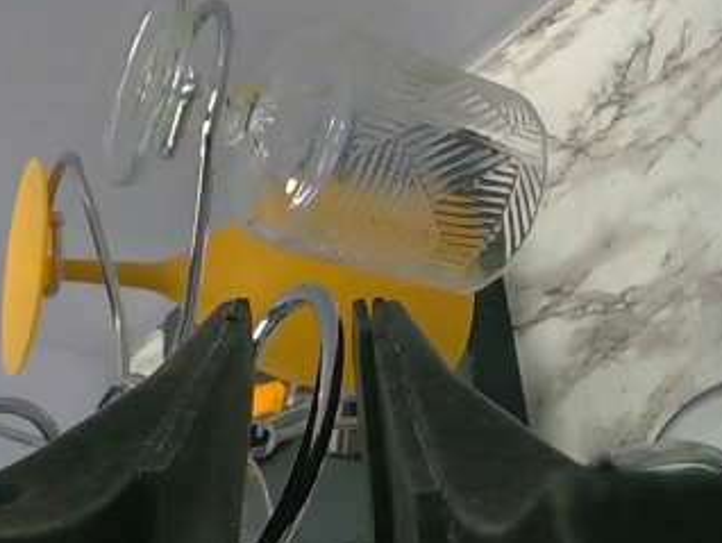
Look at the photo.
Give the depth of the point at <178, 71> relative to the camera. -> About 218 millimetres from the camera.
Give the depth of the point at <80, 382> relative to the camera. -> About 1139 millimetres from the camera.
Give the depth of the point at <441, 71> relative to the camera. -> About 251 millimetres from the camera.
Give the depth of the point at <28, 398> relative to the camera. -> About 1092 millimetres from the camera.
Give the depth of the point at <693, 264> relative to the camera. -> About 486 millimetres from the camera.
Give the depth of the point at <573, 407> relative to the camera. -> About 533 millimetres from the camera.
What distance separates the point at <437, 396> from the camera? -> The point at <437, 396> sits about 99 millimetres away.
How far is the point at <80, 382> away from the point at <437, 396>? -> ~1109 millimetres
